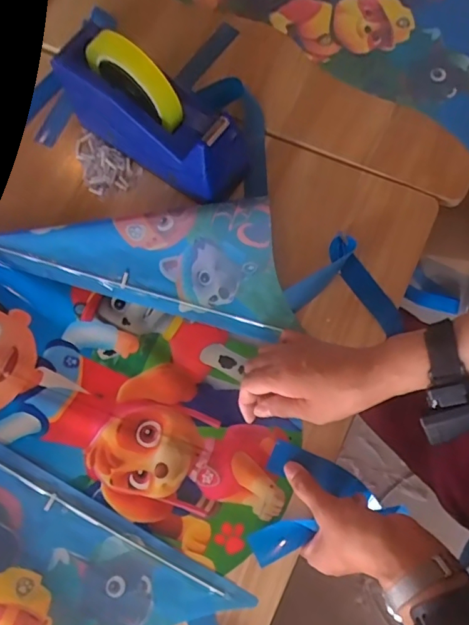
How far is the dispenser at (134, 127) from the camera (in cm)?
51.8
